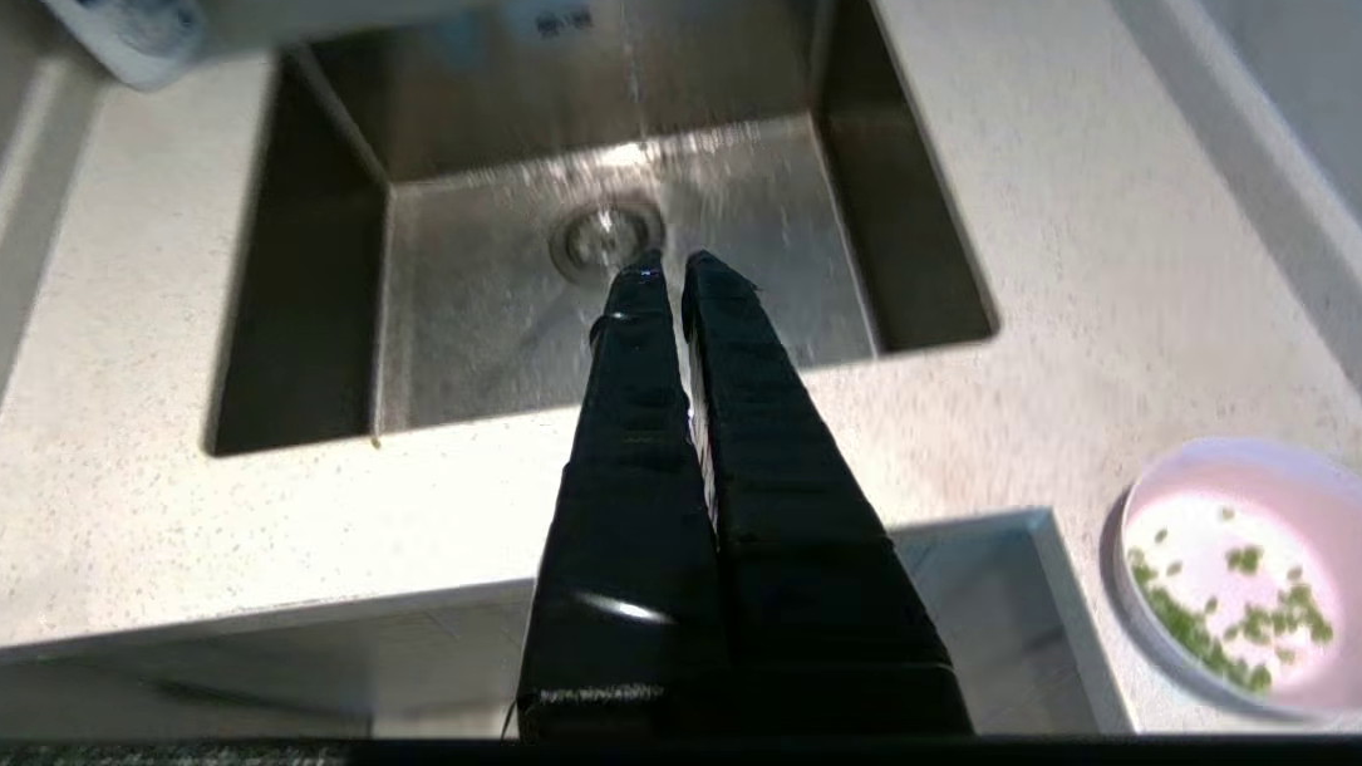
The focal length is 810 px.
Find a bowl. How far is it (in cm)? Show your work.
Location: (1259, 577)
Edges: (1264, 442), (1264, 712)
Size in the image = 712 − 442 = 270 px
Real size ≈ 11.7 cm
Depth = focal length × real size ÷ size in the image = 810 × 11.7 ÷ 270 = 35.1 cm
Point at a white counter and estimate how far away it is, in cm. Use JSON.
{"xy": [1124, 237], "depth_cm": 48.0}
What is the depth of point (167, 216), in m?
0.605
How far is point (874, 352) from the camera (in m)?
0.688
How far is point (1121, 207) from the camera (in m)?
0.491
